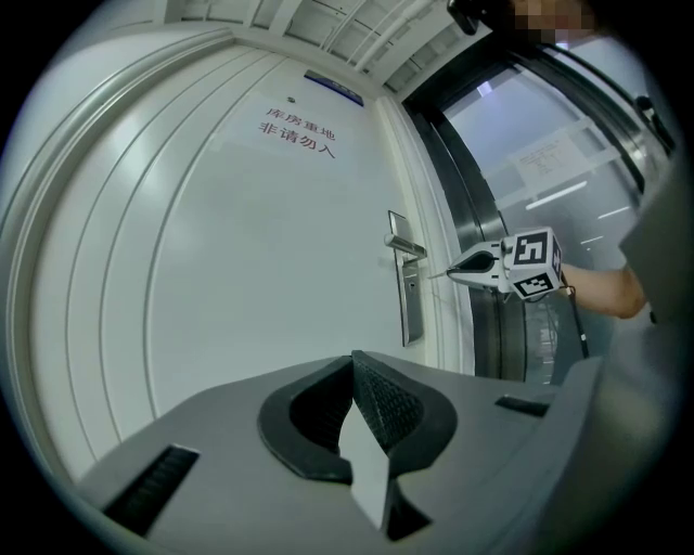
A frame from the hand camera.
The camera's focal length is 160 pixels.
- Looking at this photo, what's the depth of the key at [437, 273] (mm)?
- I'd estimate 407 mm.
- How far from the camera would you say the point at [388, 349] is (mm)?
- Somewhere near 305 mm.
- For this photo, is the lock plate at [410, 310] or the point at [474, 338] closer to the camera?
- The lock plate at [410, 310] is in front.
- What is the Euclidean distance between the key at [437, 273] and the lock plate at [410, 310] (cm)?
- Around 13.9 cm, point to point.
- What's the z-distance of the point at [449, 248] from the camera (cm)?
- I'd estimate 44.7 cm.
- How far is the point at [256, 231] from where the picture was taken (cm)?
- Somewhere near 21.9 cm.
